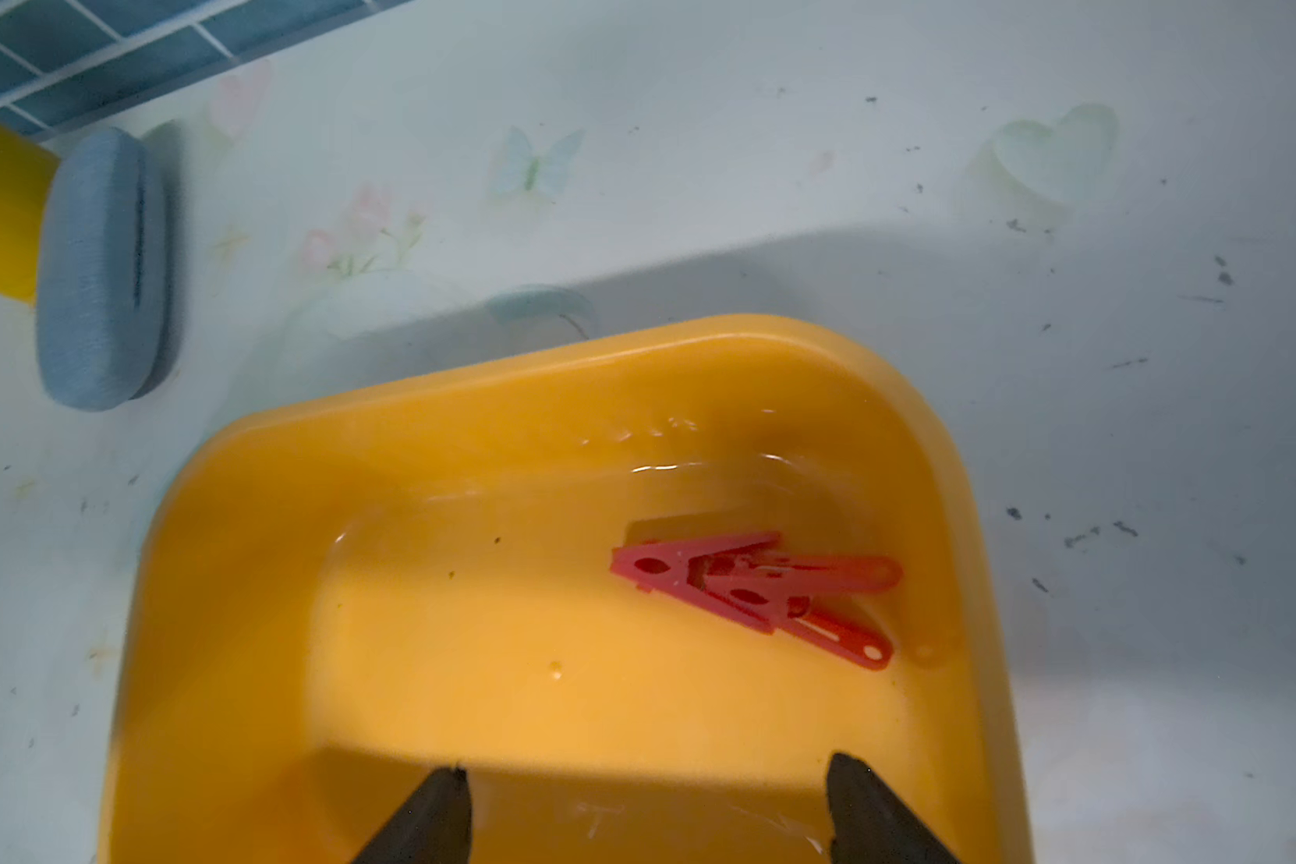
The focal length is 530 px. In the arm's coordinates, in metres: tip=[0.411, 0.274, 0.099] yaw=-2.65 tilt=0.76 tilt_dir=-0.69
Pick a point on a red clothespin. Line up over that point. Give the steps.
Red clothespin: at (754, 586)
Spot straight below the gripper: (723, 710)
Error right in the picture ≈ 0.014 m
Error up in the picture ≈ 0.037 m
Picture right, in the arm's axes = (cos(yaw), sin(yaw)) = (cos(-2.65), sin(-2.65)) = (-0.882, -0.472)
Picture up, in the arm's axes = (-sin(yaw), cos(yaw)) = (0.472, -0.882)
Move = error right × picture right + error up × picture up = 0.014 × (-0.882, -0.472) + 0.037 × (0.472, -0.882) = (0.005, -0.039) m
Goal = tip + move = (0.411, 0.274) + (0.005, -0.039) = (0.416, 0.235) m
Length of the move = √(0.005² + (-0.039)²) = 0.039 m
Lined up already (within 0.02 m)? 0.039 ≥ 0.02, so no
